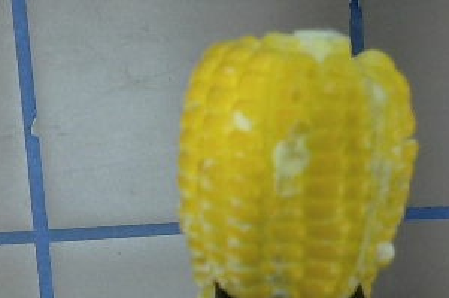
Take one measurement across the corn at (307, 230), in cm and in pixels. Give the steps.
Physical size ≈ 4.7 cm
Edge pixels: (184, 230), (394, 230)
Apparent size = 394 - 184 = 210 px
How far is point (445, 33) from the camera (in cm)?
50.6
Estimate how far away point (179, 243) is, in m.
0.528
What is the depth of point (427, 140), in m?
0.521
